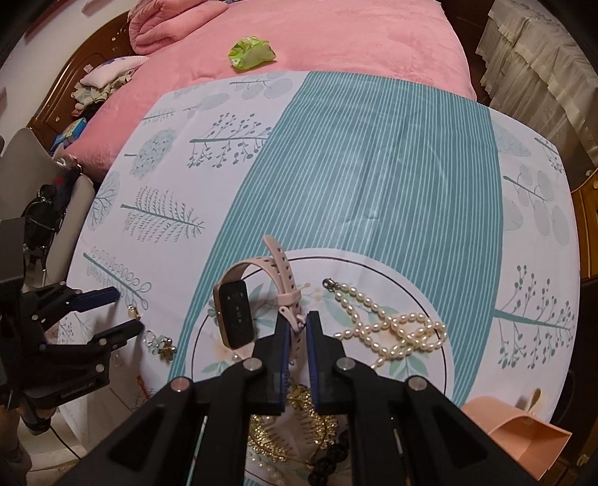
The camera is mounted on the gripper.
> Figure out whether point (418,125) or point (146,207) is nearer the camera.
point (418,125)
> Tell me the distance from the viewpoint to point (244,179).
around 204 mm
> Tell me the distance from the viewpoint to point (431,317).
around 136 mm
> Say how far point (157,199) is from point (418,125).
around 284 mm
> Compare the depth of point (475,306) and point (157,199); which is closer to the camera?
point (475,306)
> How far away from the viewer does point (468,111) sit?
around 182 mm
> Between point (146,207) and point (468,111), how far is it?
around 382 mm
